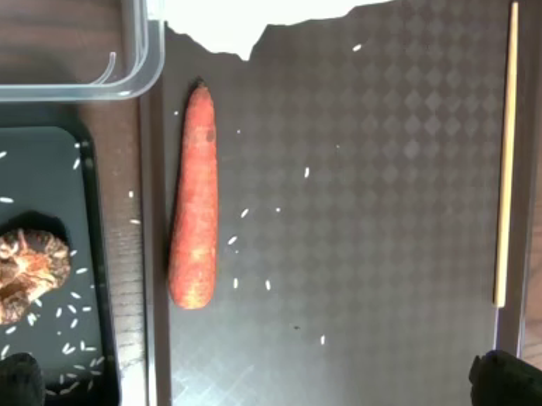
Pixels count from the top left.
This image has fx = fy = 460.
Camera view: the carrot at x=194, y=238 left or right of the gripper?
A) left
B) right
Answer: A
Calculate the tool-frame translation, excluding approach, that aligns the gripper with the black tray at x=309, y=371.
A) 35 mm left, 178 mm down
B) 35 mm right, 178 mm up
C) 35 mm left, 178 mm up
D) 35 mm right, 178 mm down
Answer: D
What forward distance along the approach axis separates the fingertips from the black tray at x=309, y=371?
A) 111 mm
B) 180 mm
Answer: B
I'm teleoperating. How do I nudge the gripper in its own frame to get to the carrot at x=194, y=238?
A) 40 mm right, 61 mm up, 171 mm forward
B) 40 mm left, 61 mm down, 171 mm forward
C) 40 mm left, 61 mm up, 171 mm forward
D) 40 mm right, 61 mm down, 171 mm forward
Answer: B
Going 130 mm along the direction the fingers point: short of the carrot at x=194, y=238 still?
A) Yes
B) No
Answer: A
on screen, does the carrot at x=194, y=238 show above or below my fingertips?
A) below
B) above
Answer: B
